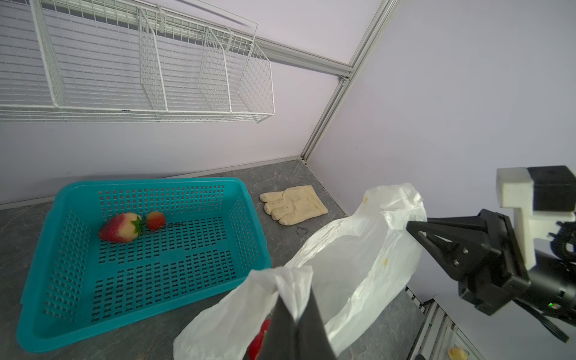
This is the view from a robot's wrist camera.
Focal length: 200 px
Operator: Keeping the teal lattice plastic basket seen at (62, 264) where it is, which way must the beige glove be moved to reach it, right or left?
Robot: left
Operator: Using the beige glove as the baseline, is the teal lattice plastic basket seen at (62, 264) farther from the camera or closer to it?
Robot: closer
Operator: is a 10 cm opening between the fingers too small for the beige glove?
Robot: Yes.
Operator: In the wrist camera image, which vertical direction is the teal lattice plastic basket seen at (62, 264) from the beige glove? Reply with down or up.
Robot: down
